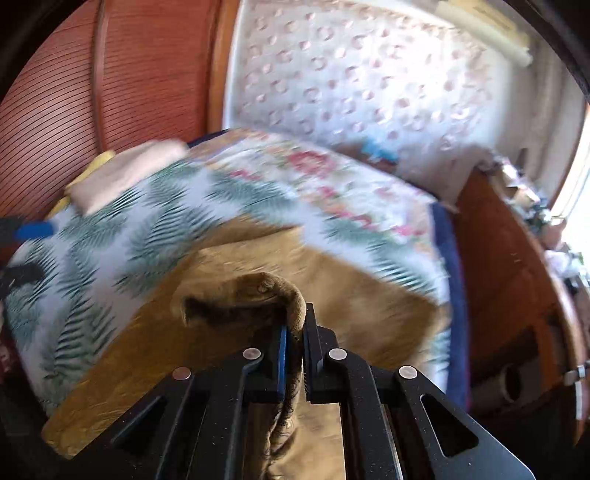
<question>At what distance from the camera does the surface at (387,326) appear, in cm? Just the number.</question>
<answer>23.5</answer>
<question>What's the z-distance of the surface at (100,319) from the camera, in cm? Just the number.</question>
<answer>19.2</answer>
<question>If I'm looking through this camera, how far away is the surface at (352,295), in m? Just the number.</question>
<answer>0.262</answer>
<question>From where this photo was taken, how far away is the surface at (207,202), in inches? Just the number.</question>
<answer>15.0</answer>
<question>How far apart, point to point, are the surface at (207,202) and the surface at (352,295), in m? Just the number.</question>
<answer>0.288</answer>
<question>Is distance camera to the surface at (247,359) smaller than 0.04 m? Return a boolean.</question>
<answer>false</answer>
